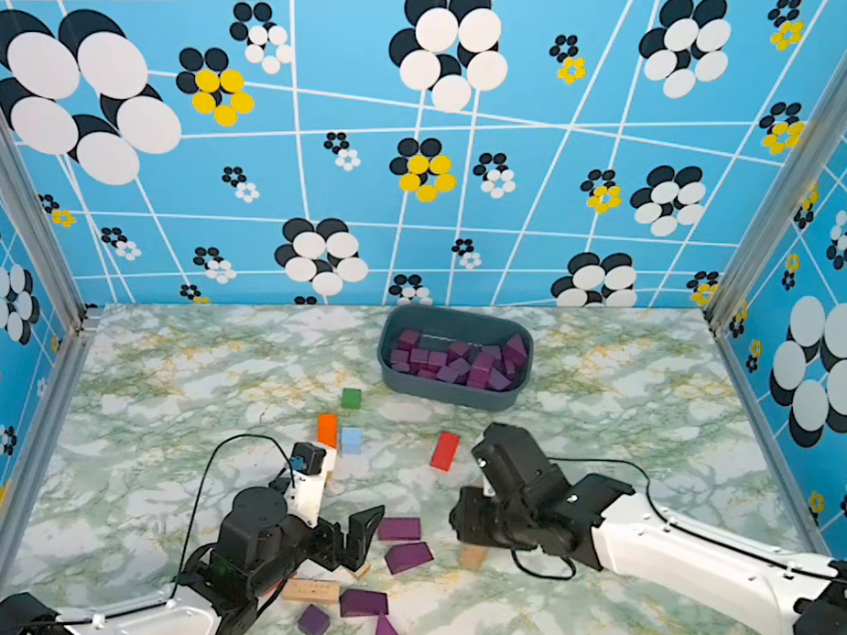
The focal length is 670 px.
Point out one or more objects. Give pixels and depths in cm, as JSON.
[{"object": "teal storage bin", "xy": [453, 357], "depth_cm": 112.9}, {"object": "natural wood brick", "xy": [309, 591], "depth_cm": 89.2}, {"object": "purple cube", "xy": [314, 623], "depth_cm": 86.3}]
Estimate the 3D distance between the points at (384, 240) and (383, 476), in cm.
41.0
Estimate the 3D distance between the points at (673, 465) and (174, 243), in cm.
88.7
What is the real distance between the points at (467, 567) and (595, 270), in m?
0.599
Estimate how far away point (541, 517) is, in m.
0.652
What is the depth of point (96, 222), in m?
1.121
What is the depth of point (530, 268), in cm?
120.5
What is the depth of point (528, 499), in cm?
67.5
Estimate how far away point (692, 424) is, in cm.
107.4
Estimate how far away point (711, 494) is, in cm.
99.6
